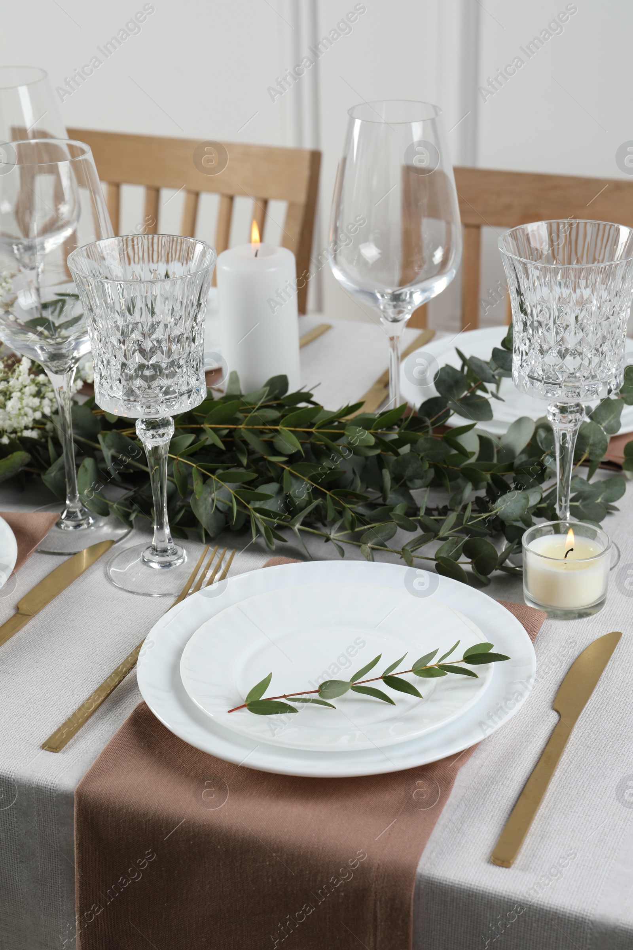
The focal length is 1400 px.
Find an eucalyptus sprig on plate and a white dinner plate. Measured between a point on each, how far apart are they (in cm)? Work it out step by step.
Eucalyptus sprig on plate: at (358, 682), depth ~ 86.5 cm
White dinner plate: at (331, 763), depth ~ 80.1 cm
Offset in the image plane ~ 4.1 cm
Depth offset = 86.5 - 80.1 = 6.4 cm
Total distance = sqrt(offset in the image plane**2 + depth offset**2) = sqrt(4.1**2 + 6.4**2) = 7.6 cm
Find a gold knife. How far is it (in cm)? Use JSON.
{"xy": [555, 745], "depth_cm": 84.5}
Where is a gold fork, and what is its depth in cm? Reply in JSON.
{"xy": [133, 656], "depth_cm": 94.0}
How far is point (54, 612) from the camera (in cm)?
100.4
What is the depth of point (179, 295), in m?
0.950
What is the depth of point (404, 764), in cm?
79.8
